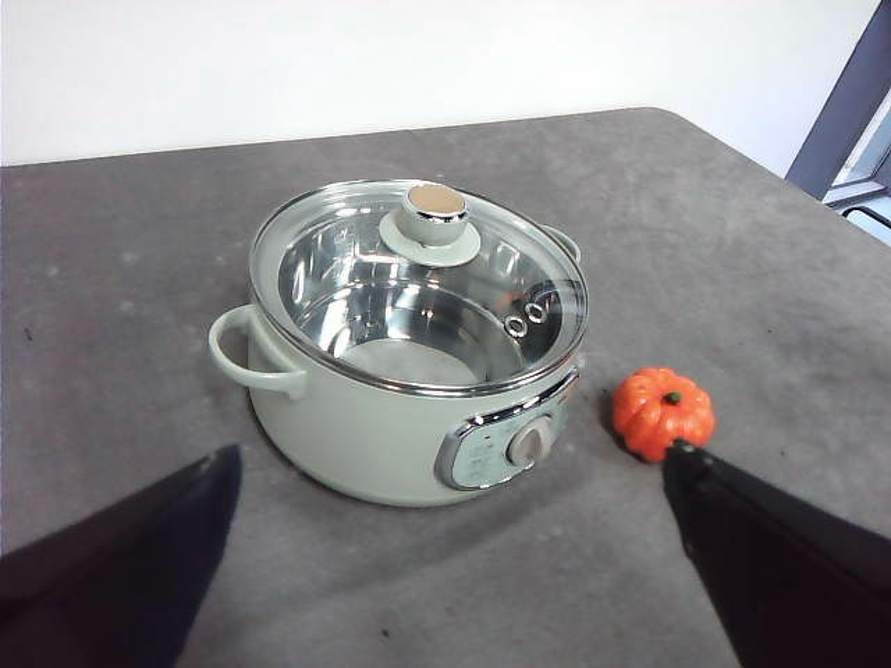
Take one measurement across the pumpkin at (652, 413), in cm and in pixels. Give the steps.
True size ~ 7.9 cm
Endpoints: (614, 427), (707, 395)
Apparent size = sqrt((707 - 614)**2 + (427 - 395)**2) = 98 px
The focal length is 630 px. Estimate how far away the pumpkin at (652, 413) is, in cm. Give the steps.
Distance = focal length * true size / apparent size = 630 * 7.9 / 98 = 50.8 cm
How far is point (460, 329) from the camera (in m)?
0.555
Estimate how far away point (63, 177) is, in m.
0.693
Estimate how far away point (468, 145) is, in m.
0.928
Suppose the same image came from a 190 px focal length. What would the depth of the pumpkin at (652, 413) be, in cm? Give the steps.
Distance = focal length * true size / apparent size = 190 * 7.9 / 98 = 15.3 cm
